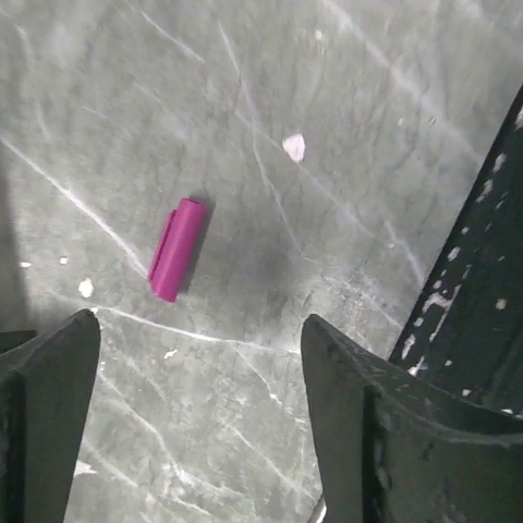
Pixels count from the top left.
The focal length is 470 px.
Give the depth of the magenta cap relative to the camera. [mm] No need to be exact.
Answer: 191
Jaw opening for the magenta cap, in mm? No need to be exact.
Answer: 15
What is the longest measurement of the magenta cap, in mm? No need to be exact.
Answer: 42
